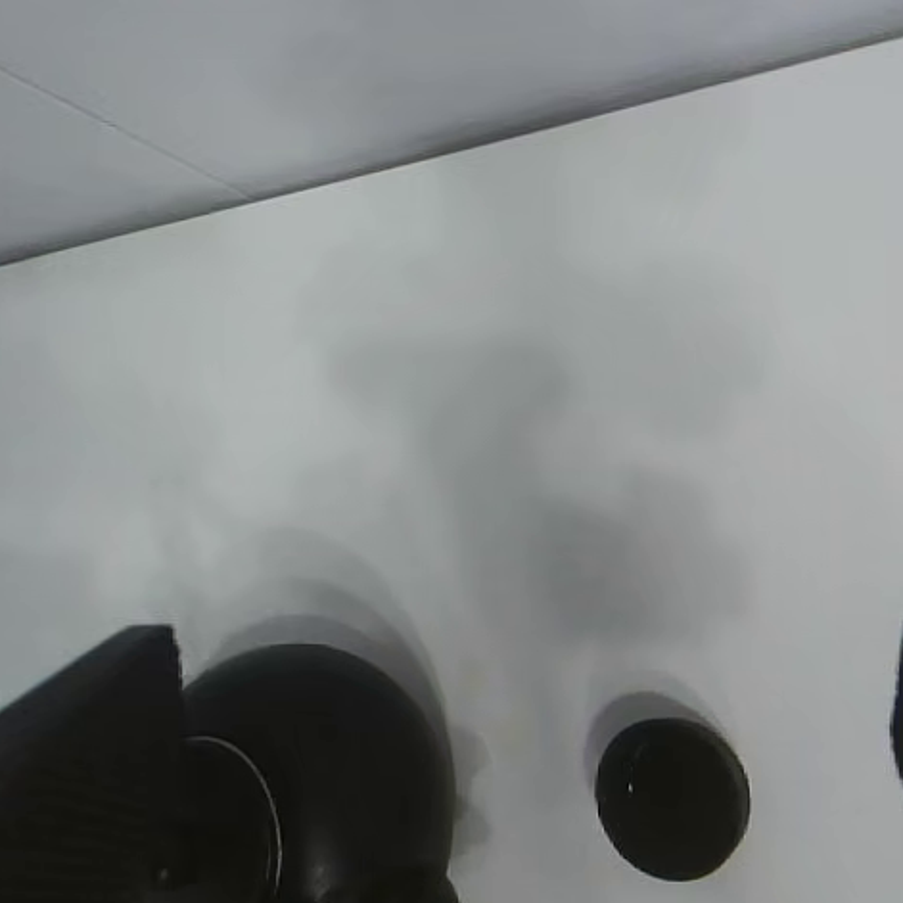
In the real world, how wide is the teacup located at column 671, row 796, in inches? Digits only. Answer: 2.1
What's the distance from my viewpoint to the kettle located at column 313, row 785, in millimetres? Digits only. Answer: 318
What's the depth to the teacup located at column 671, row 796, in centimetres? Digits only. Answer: 33.2
